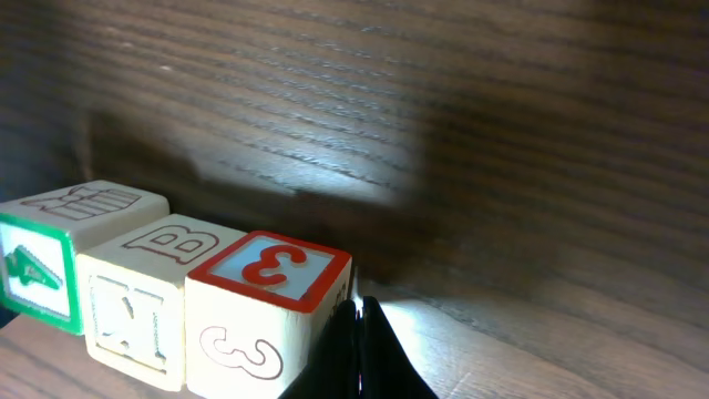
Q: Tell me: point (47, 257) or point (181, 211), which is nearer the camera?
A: The nearer one is point (47, 257).
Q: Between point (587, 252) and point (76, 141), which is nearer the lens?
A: Point (587, 252), I think.
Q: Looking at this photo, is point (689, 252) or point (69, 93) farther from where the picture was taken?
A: Point (69, 93) is the more distant one.
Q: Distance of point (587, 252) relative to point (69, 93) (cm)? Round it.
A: My estimate is 16 centimetres.
